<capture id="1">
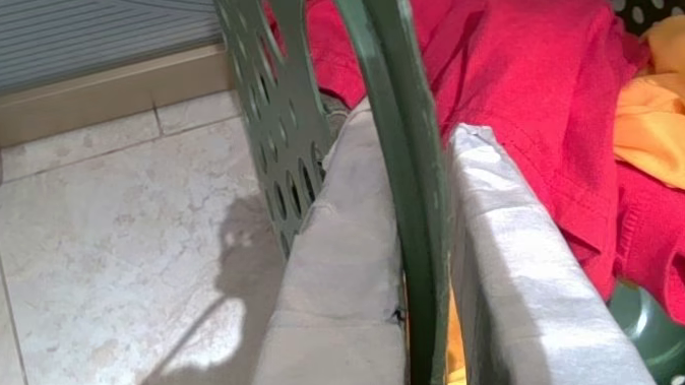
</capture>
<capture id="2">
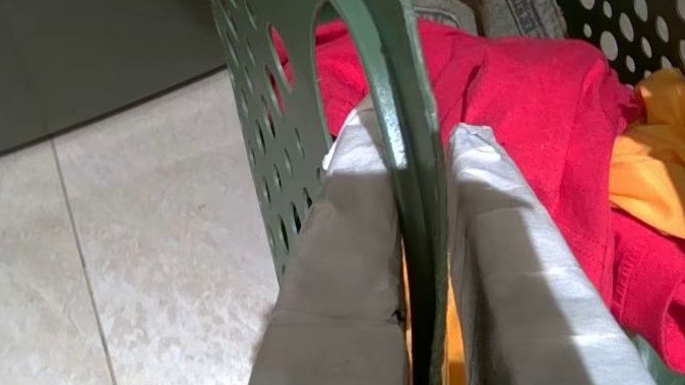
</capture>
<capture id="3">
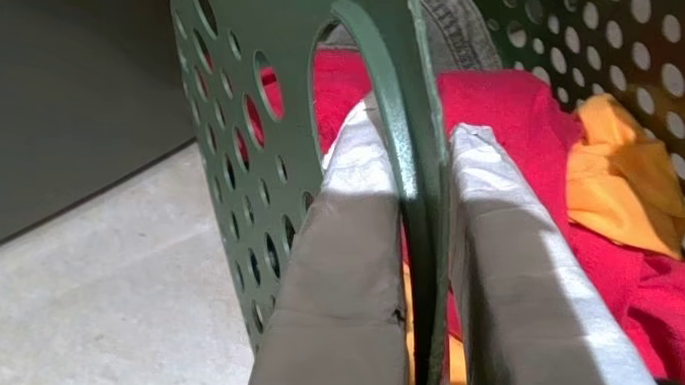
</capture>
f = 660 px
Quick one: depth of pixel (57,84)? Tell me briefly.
It's roughly 54.8 cm from the lens.
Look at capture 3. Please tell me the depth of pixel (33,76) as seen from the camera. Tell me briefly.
Roughly 52.2 cm from the viewpoint.
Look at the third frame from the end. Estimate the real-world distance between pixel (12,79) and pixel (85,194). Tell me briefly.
About 23.7 cm.
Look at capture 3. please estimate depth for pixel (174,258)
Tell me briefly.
Close to 82.2 cm.
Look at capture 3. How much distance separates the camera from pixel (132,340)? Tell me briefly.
Close to 78.0 cm.
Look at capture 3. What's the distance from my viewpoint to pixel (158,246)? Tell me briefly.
Roughly 81.5 cm from the viewpoint.
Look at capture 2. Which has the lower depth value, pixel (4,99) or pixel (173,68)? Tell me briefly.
Pixel (4,99) is closest.
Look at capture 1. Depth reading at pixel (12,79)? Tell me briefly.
51.5 cm, roughly.
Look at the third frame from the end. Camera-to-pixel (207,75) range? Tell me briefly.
It's roughly 65.4 cm from the lens.
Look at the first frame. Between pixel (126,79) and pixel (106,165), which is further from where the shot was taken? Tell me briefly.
Pixel (106,165) is further away.
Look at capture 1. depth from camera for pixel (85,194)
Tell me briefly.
Around 73.3 cm.
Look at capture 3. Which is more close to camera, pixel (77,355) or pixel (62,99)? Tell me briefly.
Pixel (62,99) is nearer.
